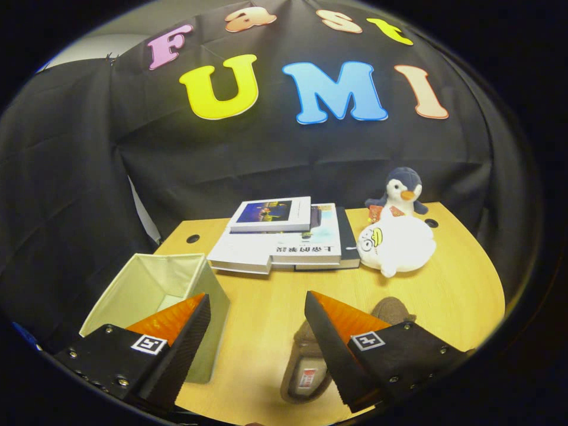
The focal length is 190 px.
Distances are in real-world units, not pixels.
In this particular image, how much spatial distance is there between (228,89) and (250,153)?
12.68 inches

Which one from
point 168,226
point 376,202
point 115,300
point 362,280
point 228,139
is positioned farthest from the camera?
point 168,226

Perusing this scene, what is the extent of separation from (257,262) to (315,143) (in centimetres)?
52.7

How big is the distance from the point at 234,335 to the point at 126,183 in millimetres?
1008

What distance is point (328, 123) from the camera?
2.052 feet

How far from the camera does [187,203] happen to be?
2.793 ft

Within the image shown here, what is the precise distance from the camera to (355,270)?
0.430 metres

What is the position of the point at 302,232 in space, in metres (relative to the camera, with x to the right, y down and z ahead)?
(0.049, 0.057, 0.500)

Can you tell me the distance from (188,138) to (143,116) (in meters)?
0.308

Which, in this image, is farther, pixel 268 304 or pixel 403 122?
pixel 403 122

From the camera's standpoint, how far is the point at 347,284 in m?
0.394

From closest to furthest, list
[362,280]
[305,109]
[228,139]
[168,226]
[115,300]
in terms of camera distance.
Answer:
[115,300] < [362,280] < [305,109] < [228,139] < [168,226]

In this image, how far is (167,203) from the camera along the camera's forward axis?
0.866 m

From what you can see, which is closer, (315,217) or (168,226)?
(315,217)

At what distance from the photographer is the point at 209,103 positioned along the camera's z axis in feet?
2.007

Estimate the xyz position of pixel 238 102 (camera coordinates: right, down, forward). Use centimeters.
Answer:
(-15.6, -48.6, 60.9)

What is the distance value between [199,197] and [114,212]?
19.06 inches

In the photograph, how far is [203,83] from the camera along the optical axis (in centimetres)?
56.0

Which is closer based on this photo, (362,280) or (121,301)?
(121,301)

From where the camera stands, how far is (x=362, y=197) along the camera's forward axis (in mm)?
751

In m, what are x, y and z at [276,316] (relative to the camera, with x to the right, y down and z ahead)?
(-0.009, 0.242, 0.344)

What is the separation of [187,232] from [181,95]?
690 mm

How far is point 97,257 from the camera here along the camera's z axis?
0.575m
